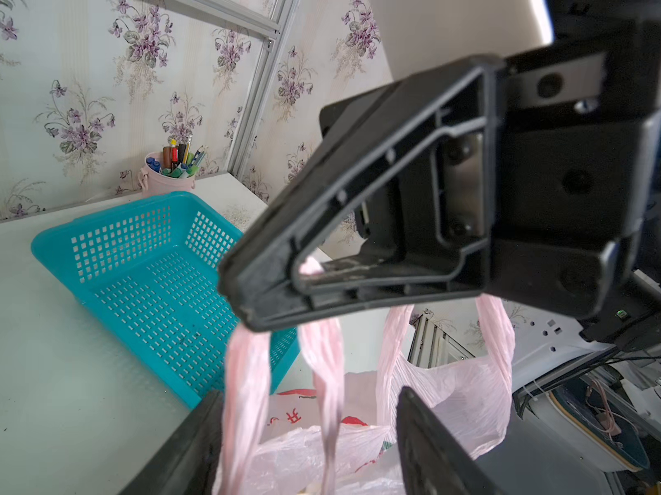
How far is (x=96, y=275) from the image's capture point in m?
0.413

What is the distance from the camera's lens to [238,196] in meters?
0.788

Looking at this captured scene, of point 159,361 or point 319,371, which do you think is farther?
point 159,361

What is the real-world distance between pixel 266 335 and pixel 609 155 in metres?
0.098

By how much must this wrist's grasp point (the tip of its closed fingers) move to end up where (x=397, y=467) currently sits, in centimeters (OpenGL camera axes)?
(3.9, -5.1, -4.4)

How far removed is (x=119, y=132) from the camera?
1.757ft

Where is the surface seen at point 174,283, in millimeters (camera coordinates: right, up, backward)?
(-288, -61, -493)

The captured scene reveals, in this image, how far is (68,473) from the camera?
0.921 feet

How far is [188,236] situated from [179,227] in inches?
0.92

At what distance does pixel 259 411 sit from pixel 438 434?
0.047 metres

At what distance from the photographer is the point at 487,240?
9.2 cm

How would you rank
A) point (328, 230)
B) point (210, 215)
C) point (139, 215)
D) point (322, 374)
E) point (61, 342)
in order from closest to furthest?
point (328, 230), point (322, 374), point (61, 342), point (139, 215), point (210, 215)

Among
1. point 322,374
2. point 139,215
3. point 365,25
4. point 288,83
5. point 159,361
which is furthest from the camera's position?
point 288,83

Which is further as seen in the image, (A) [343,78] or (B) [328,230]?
(A) [343,78]

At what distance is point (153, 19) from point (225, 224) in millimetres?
366

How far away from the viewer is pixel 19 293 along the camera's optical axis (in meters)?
0.362

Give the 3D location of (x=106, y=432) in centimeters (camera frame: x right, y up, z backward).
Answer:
(-26.8, -20.8, -31.7)

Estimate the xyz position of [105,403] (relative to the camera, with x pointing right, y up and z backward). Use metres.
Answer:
(-0.284, -0.185, -0.334)

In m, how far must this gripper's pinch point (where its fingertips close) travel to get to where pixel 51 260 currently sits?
0.419

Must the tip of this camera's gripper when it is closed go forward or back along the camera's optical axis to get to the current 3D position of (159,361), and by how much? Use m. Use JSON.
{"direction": "forward", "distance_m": 0.205}

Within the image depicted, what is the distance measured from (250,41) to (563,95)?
31.39 inches

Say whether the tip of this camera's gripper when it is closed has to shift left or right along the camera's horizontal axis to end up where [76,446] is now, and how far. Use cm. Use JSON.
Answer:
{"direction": "left", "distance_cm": 28.0}

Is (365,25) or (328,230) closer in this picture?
(328,230)

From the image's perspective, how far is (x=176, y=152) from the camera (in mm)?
561

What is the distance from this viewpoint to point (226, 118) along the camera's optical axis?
2.508 feet

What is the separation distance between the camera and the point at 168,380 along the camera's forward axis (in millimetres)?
293

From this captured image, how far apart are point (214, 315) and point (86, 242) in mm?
218
